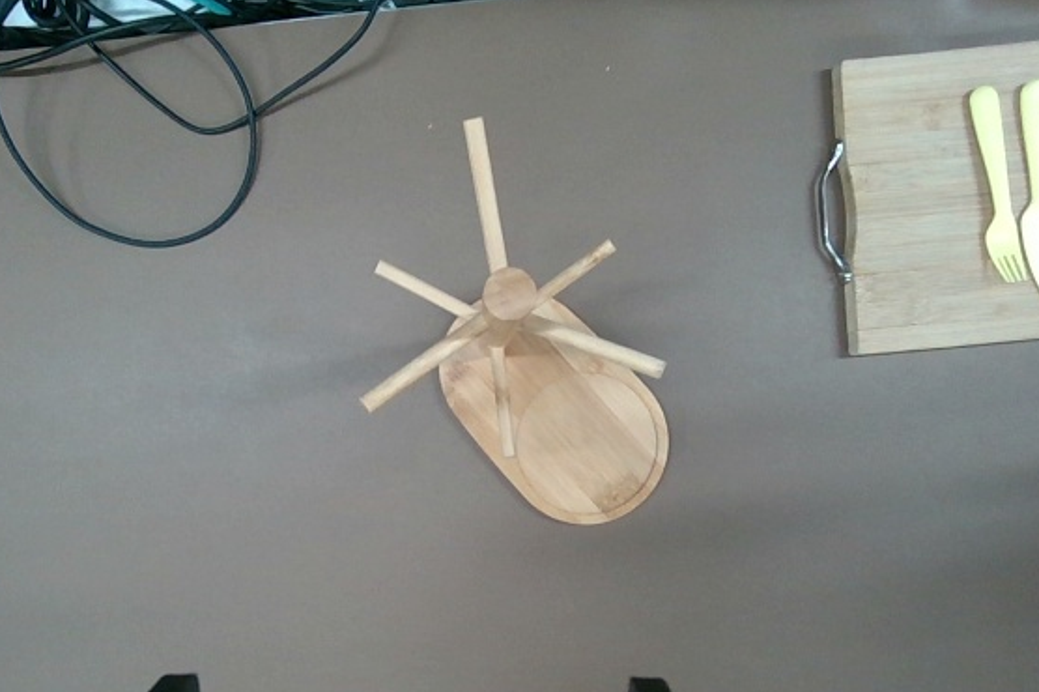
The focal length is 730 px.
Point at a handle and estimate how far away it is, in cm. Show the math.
Position in the image: (983, 100)
Endpoints: (983, 86), (997, 213)
Span in the image = √((997 − 983)² + (213 − 86)²) = 128 px
Physical span ≈ 10.1 cm
Distance from the camera = focal length × physical span ÷ span in the image = 730 × 10.1 ÷ 128 = 57.6 cm
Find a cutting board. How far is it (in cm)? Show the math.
Position in the image: (925, 288)
Endpoints: (941, 53), (958, 344)
Span in the image = √((958 − 941)² + (344 − 53)²) = 291 px
Physical span ≈ 23.6 cm
Distance from the camera = focal length × physical span ÷ span in the image = 730 × 23.6 ÷ 291 = 59.2 cm
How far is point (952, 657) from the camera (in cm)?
63.1
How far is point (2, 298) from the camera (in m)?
0.615
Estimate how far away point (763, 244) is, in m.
0.610
